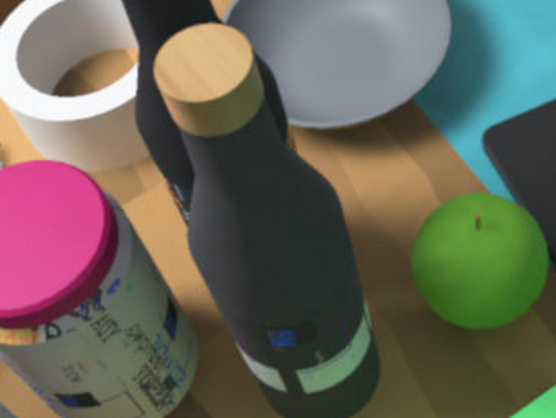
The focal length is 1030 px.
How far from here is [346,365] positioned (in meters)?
0.443

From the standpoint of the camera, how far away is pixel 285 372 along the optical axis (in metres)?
0.433

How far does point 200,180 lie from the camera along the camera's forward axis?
349 mm

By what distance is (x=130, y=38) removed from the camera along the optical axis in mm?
633

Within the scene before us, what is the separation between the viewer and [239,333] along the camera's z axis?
1.359ft

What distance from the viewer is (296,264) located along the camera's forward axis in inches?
14.47

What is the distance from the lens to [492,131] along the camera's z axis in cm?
54.9
